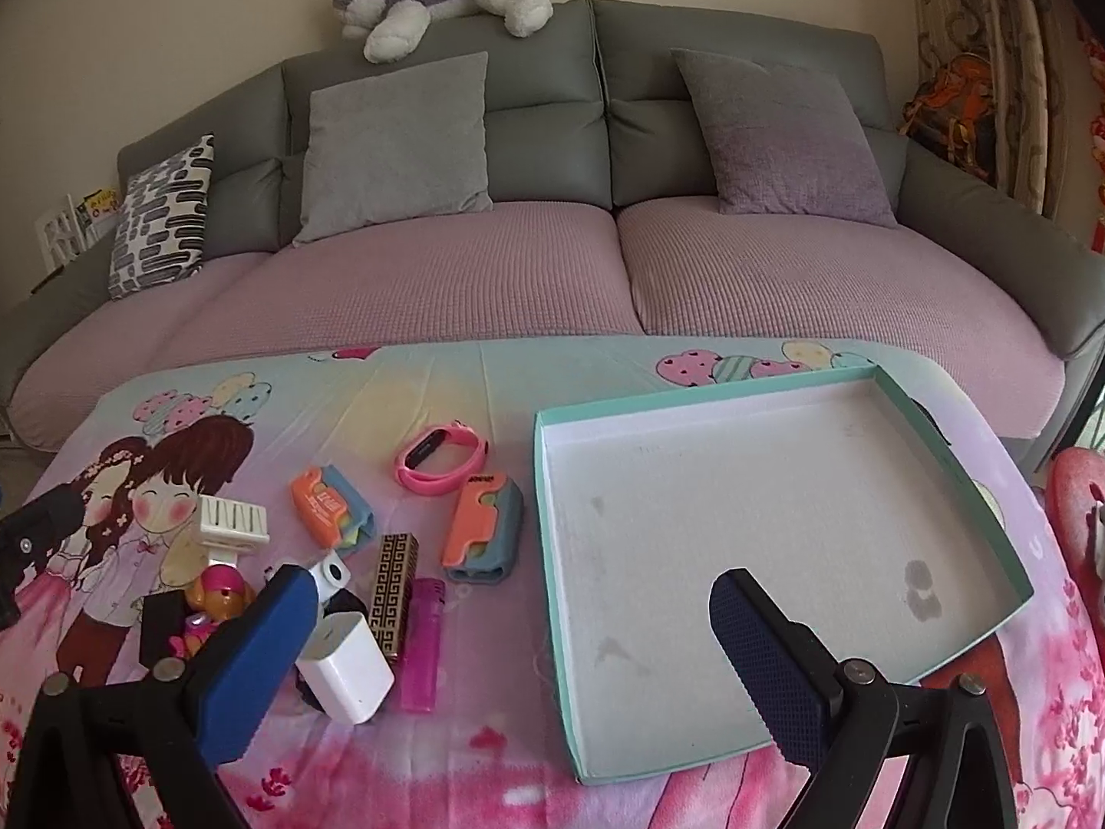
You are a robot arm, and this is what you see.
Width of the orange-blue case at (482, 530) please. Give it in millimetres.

41

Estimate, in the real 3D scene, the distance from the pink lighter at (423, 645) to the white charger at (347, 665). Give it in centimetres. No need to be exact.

5

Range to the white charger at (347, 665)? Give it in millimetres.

188

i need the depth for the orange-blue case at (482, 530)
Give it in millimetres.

270

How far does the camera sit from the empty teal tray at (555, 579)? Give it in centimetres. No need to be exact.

23

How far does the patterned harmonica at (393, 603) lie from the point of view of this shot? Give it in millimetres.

247

